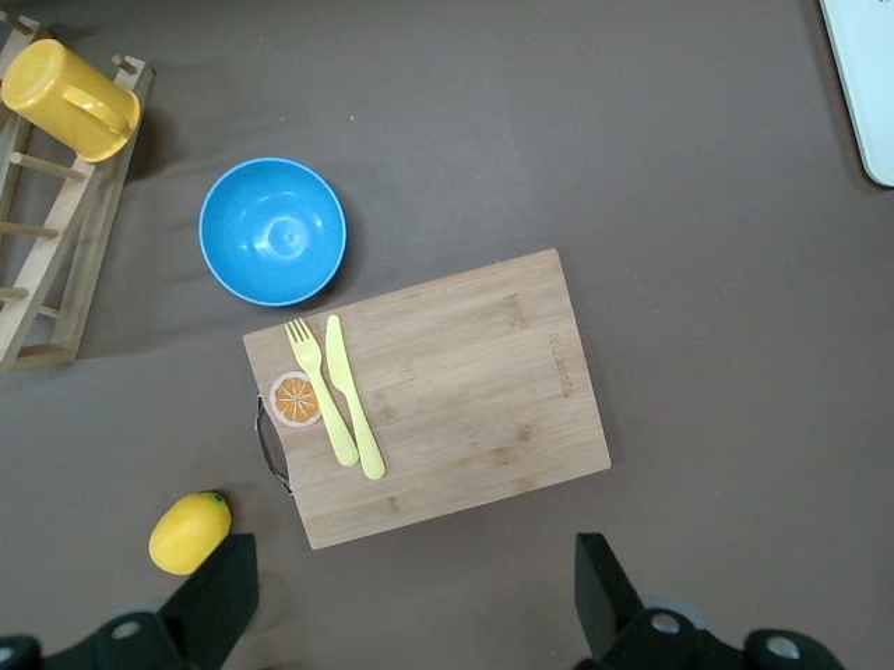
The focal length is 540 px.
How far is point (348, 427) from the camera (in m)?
0.546
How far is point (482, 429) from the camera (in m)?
0.555
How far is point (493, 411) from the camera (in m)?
0.553
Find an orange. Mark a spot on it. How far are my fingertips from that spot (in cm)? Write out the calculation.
Where the fingertips would meet: at (417, 545), depth ≈ 16.4 cm
Orange: at (294, 398), depth ≈ 54.3 cm
Ahead = object depth - fingertip depth = 54.3 - 16.4 = 37.9 cm
Right of the fingertips ≈ -14.8 cm
Down from the fingertips ≈ -0.5 cm
Distance = √(ahead² + right² + down²) = √(37.9² + (-14.8)² + (-0.5)²) = 40.7 cm
